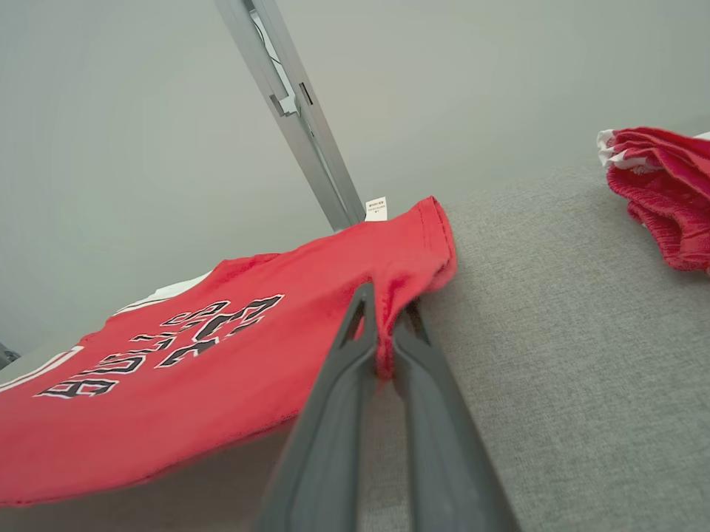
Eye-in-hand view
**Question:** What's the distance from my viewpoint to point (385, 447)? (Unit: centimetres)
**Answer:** 17.7

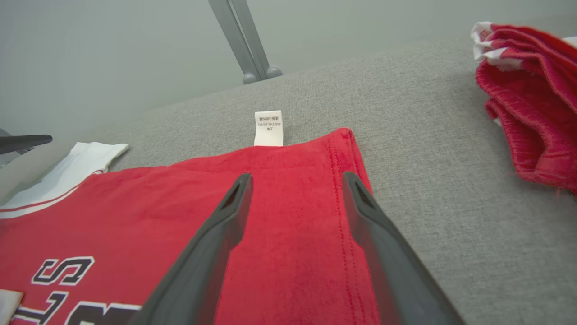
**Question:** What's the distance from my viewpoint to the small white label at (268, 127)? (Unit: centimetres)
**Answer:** 19.6

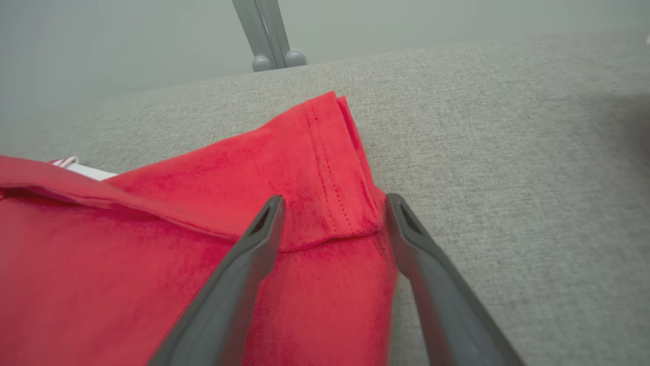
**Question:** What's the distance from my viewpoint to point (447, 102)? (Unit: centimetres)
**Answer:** 16.0

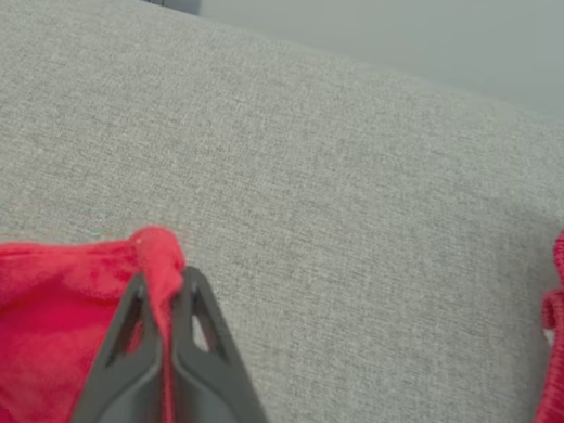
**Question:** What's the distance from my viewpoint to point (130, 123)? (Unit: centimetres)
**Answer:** 23.1

